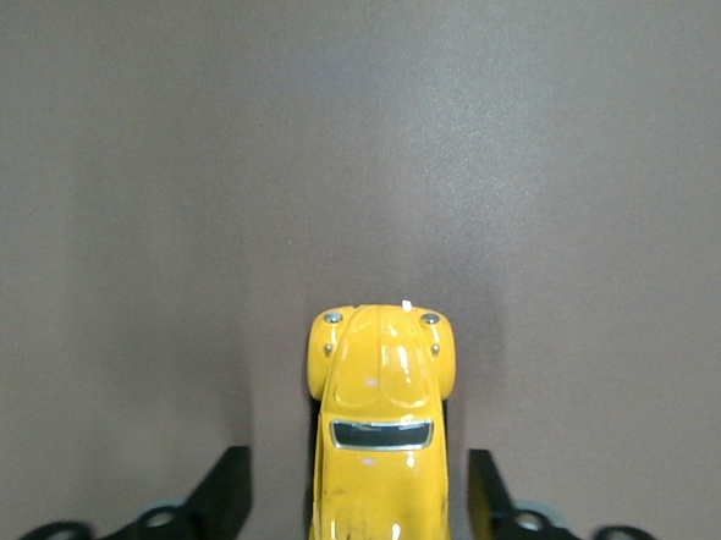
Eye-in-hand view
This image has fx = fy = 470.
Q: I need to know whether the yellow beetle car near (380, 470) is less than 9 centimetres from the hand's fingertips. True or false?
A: True.
